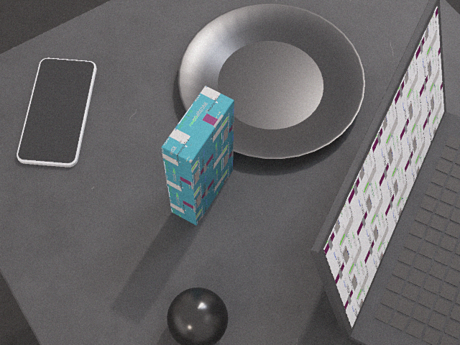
camera to the plate near (276, 77) distance pls
(in inches) Tell me briefly.
Answer:
Depth: 38.5 inches.
the depth at the ball near (197, 317), in inches? Tell me briefly.
Answer:
Estimated at 30.2 inches.
depth of the box near (200, 154)
(in inches) Tell me briefly.
Answer:
It's about 29.8 inches away.
